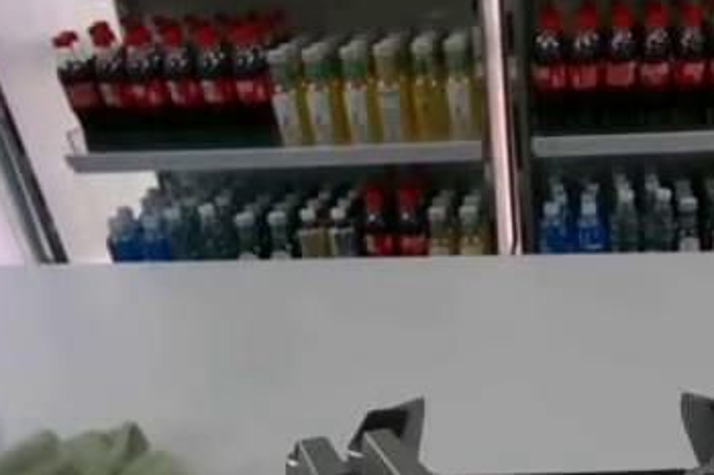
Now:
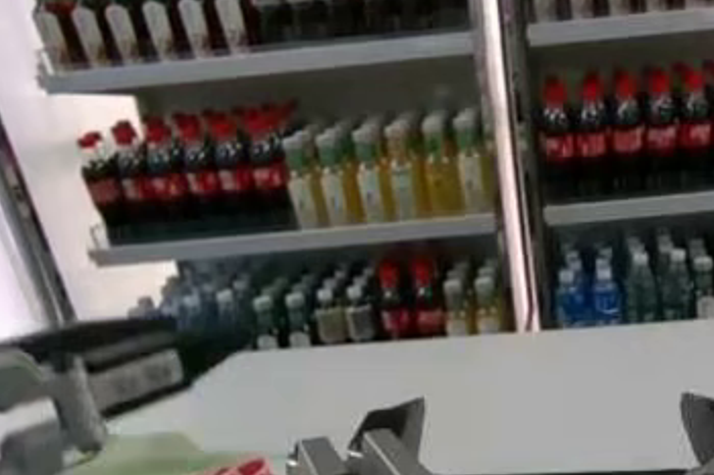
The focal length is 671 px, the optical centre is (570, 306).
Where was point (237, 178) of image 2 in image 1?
[220, 89]
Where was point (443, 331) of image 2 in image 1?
[426, 254]
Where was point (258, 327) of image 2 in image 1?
[239, 244]
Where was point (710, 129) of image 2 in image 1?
[704, 67]
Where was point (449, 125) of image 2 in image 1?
[440, 47]
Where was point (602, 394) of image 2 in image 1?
[573, 317]
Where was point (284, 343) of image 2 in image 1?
[265, 261]
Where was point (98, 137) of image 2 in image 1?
[74, 37]
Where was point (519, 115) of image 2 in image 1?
[511, 40]
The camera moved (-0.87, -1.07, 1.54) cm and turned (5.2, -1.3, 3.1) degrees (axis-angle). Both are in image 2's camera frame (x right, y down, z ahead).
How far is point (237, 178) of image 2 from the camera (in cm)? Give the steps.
In image 1: (220, 89)
Lens distortion: small
With the camera's turn undone = (220, 89) rotated by (-5.2, 1.3, -3.1) degrees = (238, 175)
Parallax in y = 175 - 178 = -3 px, too small to triangulate
Estimated depth ≈ 136.1 cm
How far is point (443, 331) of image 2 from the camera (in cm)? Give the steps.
In image 1: (426, 254)
Lens distortion: small
With the camera's turn undone = (426, 254) rotated by (-5.2, 1.3, -3.1) degrees = (441, 322)
Parallax in y = 322 - 331 = -9 px, too small to triangulate
Estimated depth ≈ 146.9 cm
